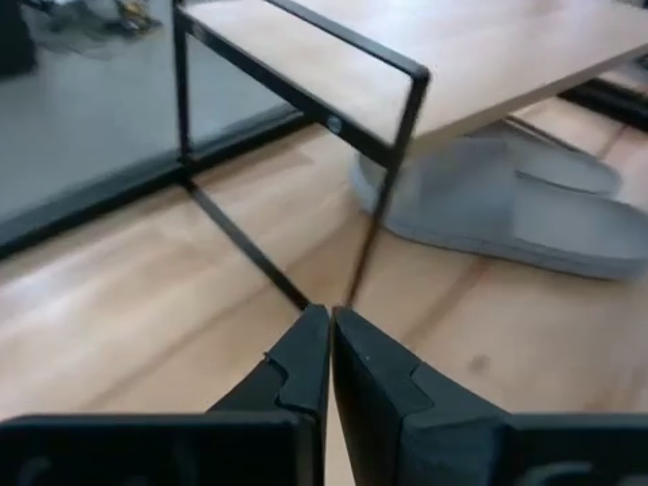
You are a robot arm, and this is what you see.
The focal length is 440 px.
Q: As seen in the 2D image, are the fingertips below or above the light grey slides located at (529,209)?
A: The fingertips appear below the light grey slides located at (529,209) in the 2D image.
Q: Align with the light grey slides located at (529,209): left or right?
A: right
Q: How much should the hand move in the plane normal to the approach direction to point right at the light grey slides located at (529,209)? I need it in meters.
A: You'd move 0.195 meters right and 0.042 meters down.
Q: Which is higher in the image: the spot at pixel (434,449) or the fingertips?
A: The fingertips are higher in the image.
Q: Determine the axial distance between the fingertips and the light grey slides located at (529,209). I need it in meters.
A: About 0.266 meters along the axis.
